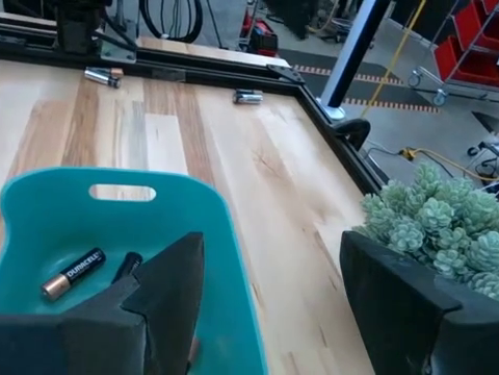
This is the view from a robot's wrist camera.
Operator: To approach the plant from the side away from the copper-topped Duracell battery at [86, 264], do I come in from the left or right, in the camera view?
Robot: right
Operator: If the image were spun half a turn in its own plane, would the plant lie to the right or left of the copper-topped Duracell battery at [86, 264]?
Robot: left
